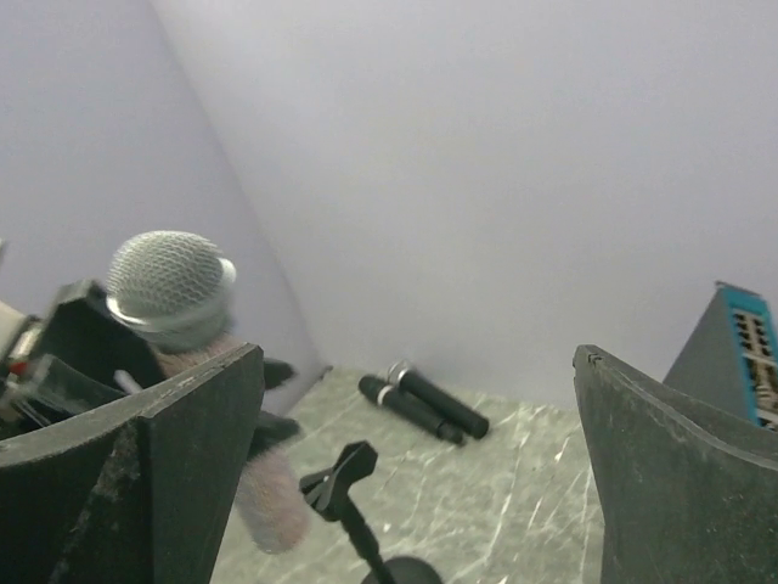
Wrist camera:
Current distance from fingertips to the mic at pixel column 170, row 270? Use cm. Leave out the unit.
14.3
